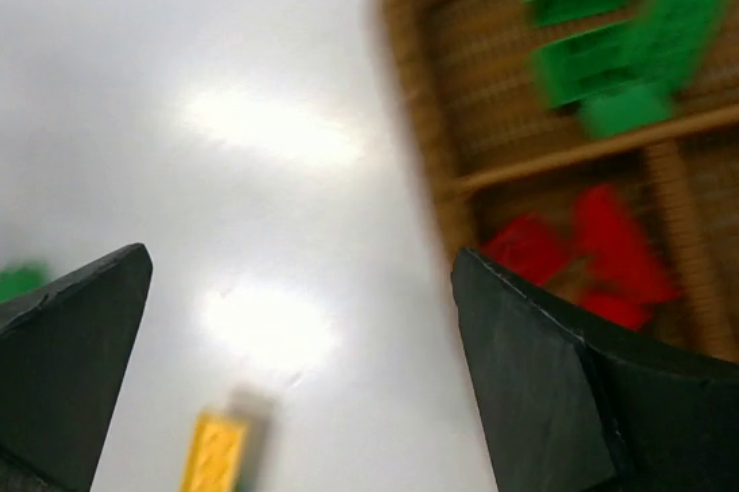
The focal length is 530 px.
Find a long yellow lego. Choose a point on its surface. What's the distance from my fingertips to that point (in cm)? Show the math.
Where the fingertips would meet: pixel (298, 259), depth ≈ 14.9 cm
Long yellow lego: pixel (218, 435), depth ≈ 31.9 cm
Forward = object depth − fingertip depth = 31.9 − 14.9 = 17.0 cm
Right of the fingertips ≈ -5.5 cm
Down from the fingertips ≈ 12.8 cm
Straight-line distance = √(forward² + right² + down²) = √(17.0² + (-5.5)² + 12.8²) = 22.0 cm
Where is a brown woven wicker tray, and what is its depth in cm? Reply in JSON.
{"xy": [451, 54], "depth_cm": 30.0}
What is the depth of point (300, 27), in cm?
32.9
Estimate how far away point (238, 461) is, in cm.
31.8
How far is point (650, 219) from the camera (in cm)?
25.7
